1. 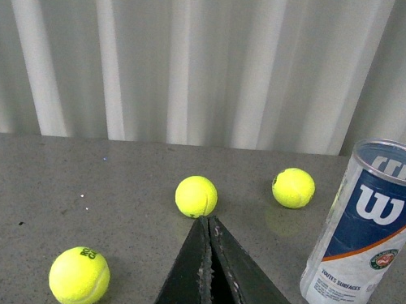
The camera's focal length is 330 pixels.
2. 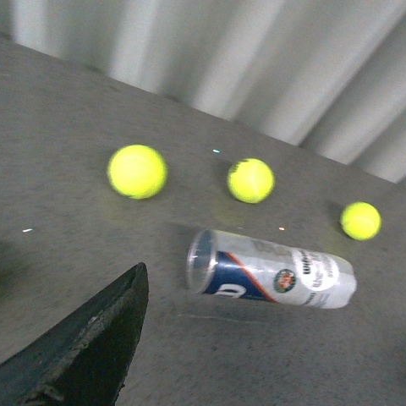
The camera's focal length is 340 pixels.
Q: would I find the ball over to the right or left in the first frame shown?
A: Left.
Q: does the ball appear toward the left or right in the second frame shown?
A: Left.
